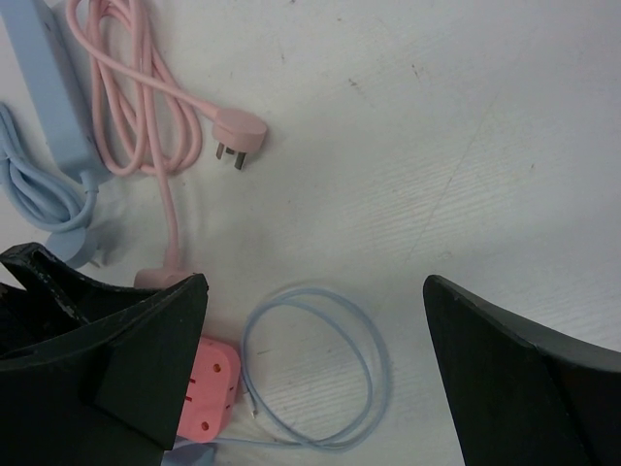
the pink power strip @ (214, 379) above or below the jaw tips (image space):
below
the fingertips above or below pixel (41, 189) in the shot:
below
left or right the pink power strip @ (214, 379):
left
